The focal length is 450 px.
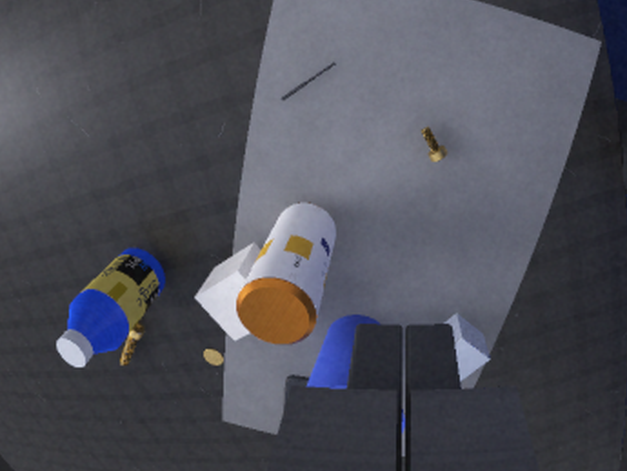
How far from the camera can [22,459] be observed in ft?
2.470

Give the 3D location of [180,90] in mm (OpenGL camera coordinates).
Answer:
(-119, 121, -371)

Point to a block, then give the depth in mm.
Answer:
[226, 290], 384 mm

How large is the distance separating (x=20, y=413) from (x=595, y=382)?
0.885 m

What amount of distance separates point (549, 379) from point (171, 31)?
0.526 meters

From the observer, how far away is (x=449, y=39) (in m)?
0.317

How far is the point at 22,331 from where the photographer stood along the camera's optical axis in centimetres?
55.5

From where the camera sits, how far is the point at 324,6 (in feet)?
1.056

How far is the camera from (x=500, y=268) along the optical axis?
397 mm

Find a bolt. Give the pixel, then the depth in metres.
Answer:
(433,146), 0.347 metres

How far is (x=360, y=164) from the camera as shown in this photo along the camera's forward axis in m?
0.374

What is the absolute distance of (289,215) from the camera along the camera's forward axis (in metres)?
0.371

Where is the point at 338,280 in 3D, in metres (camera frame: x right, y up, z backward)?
(0.023, -0.043, -0.426)

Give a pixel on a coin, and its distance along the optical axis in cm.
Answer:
(213,357), 49.5 cm

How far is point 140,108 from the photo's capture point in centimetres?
38.4

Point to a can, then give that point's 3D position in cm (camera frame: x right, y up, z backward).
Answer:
[289, 277], at (-1.5, -2.6, -28.4)

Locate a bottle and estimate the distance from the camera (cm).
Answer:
[111,306], 37.1 cm
